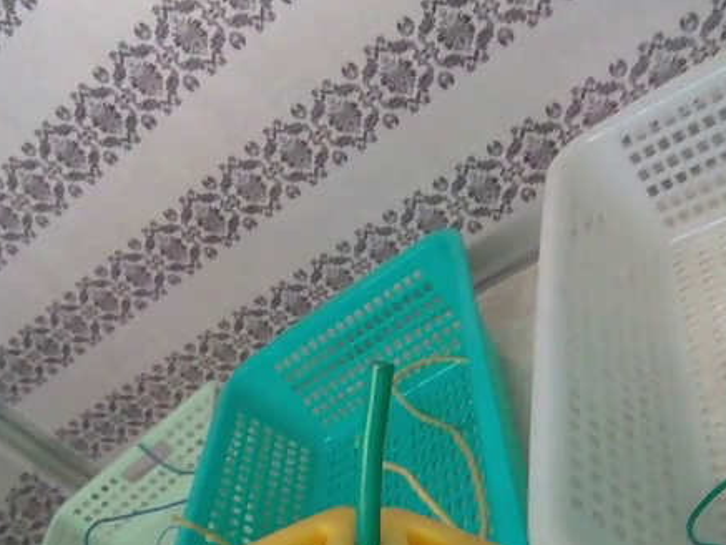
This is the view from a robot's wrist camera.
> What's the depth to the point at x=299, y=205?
about 644 mm
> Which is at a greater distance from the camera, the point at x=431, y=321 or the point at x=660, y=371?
the point at x=431, y=321
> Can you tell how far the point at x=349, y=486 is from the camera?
about 542 mm
